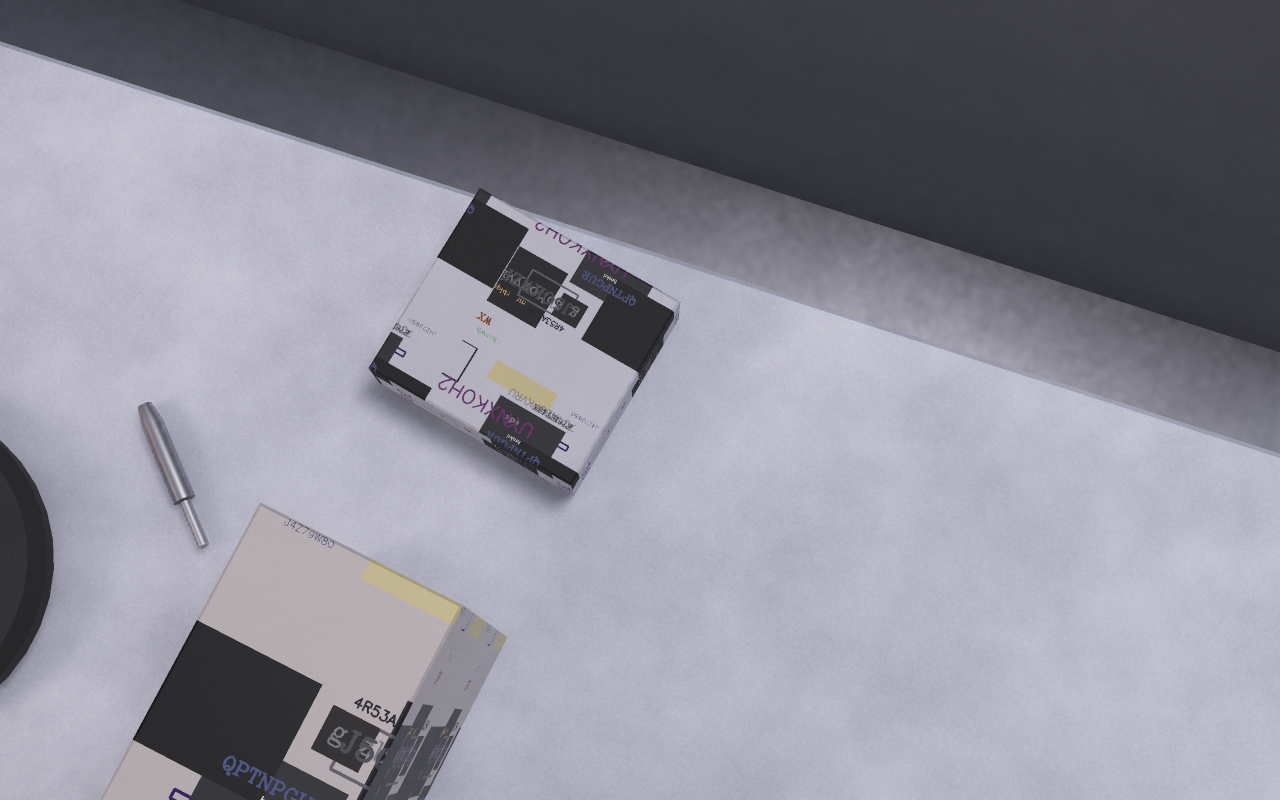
Does the box @ [526, 341] sit beyond the 20 inches mark from the camera? Format: JSON

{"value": true}

Tell me the distance from the viewpoint to the plug @ [171, 468]. Use inches. Format: JSON

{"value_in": 26.2}

Can you estimate how far the plug @ [171, 468] is from the box @ [526, 341]? Use inches. Format: JSON

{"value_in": 5.2}

How far off is the spot at [951, 578] from whoever took this picture? Use inches. Format: JSON

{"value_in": 26.3}

Need depth of the spot at [160, 469] from the camera. Use inches. Format: JSON

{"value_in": 26.3}

What depth does the camera see the spot at [686, 319] at? Use inches. Format: JSON

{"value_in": 26.9}

